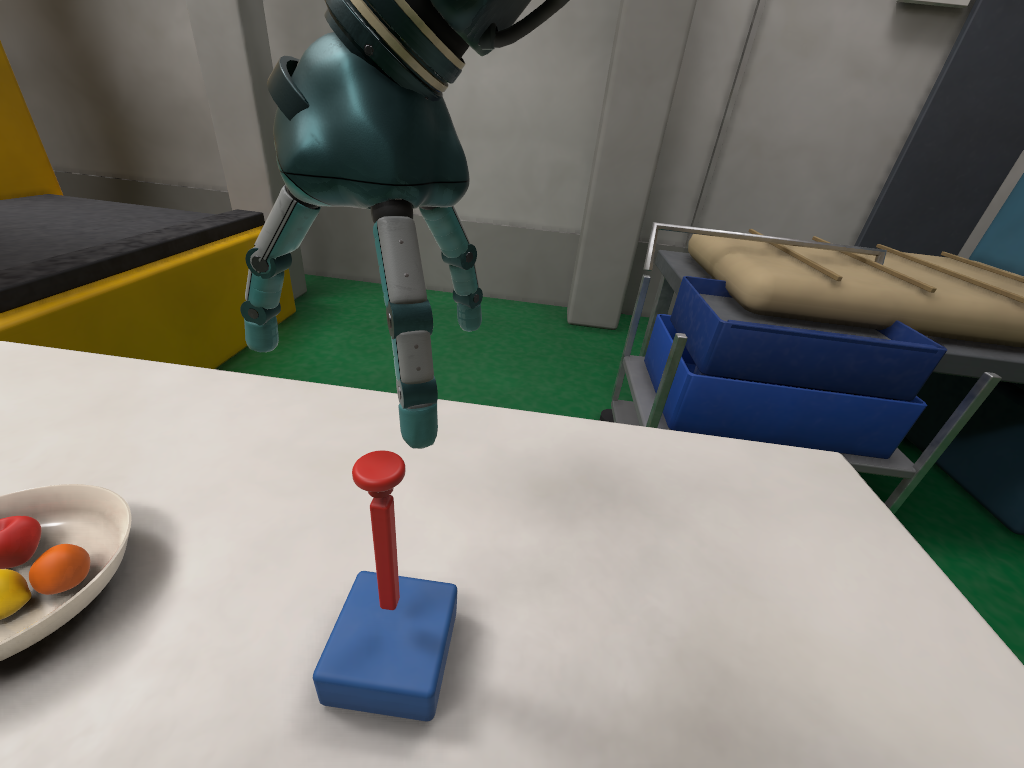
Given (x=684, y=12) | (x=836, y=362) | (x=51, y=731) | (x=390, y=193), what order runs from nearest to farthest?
(x=390, y=193) → (x=51, y=731) → (x=836, y=362) → (x=684, y=12)

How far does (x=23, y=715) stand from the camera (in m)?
0.344

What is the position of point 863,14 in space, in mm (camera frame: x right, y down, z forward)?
(1949, -2048, 2404)

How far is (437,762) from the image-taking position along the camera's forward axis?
13.54 inches

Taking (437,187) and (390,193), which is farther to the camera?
(437,187)

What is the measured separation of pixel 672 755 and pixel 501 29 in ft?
1.711

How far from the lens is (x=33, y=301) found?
4.575 feet

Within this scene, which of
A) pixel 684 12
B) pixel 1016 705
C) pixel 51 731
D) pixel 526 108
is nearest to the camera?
pixel 51 731

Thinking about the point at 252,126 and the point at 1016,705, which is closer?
the point at 1016,705

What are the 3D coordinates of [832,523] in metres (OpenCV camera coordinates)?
(0.451, 0.196, 0.611)

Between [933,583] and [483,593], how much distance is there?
1.836ft

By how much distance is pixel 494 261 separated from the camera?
10.706ft

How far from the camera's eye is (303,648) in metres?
0.406

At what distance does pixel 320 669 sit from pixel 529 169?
311.5 cm

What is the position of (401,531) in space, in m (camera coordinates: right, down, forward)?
(-0.135, 0.180, 0.528)

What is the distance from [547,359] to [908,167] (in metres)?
2.549

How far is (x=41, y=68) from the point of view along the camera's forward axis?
9.555 ft

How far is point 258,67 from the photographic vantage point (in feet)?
7.641

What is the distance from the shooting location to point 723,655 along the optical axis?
0.438 meters

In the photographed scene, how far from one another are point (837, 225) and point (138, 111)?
4858mm

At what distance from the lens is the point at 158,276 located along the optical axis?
1.759 metres

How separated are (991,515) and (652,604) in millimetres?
2277

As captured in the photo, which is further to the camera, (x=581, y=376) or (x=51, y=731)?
(x=581, y=376)
